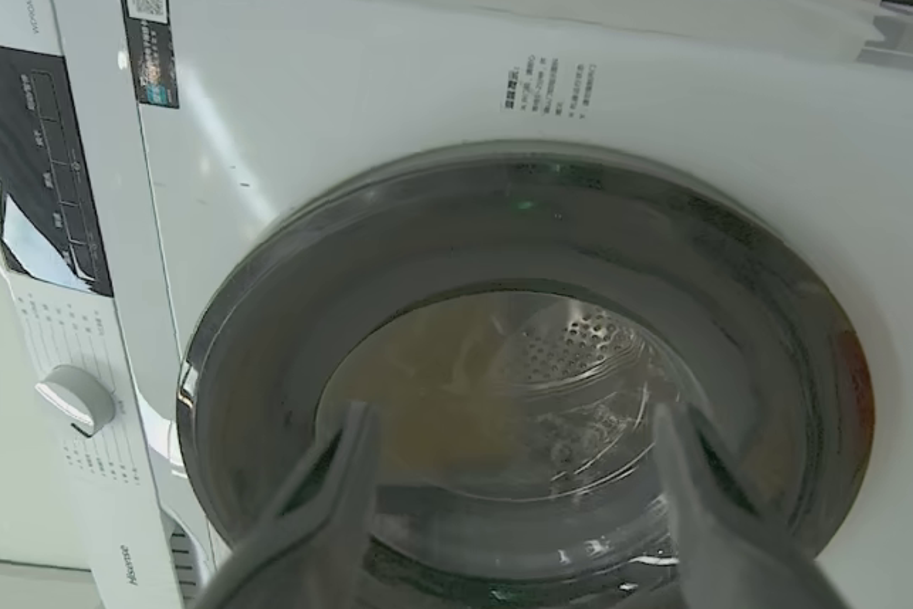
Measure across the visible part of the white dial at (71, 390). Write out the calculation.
True size ≈ 5.3 cm
Edge pixels: (52, 371), (105, 424)
Size in the image = √((105 − 52)² + (424 − 371)²) = 75 px
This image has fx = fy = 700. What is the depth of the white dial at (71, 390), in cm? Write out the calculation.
Depth = focal length × true size ÷ size in the image = 700 × 5.3 ÷ 75 = 49.5 cm
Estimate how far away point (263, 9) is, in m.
0.36
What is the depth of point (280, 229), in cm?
39.3
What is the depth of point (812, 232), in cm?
43.4
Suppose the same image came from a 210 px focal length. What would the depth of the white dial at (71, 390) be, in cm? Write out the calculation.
Depth = focal length × true size ÷ size in the image = 210 × 5.3 ÷ 75 = 14.8 cm
